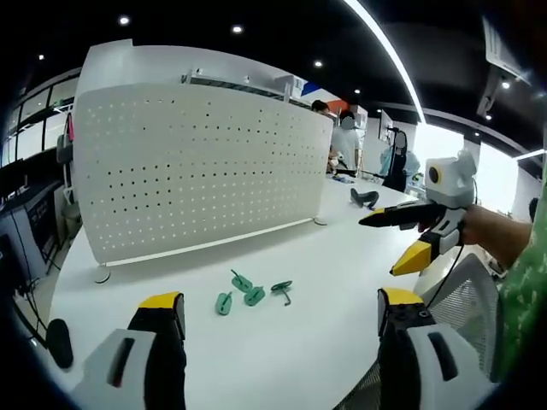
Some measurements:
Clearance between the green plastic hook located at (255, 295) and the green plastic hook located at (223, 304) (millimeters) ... 24 mm
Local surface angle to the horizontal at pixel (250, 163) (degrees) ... 90 degrees
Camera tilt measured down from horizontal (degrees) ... 20 degrees
